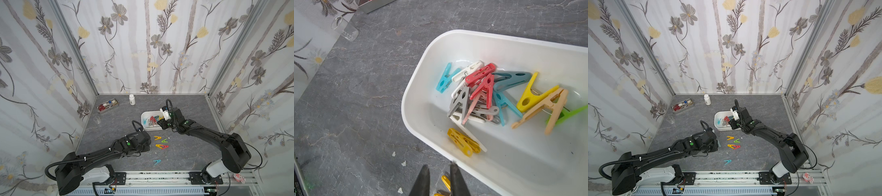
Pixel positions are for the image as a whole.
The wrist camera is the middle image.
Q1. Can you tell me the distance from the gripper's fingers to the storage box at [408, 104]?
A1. roughly 0.13 meters

